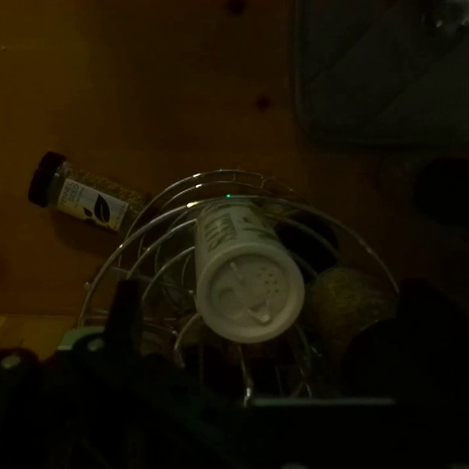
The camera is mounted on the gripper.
Side to side, the width of the dark-lidded jar at [67, 189] is about 4 cm.
The longest visible dimension of the dark-lidded jar at [67, 189] is 8 cm.
The scene depth at the dark-lidded jar at [67, 189] is 37 cm.
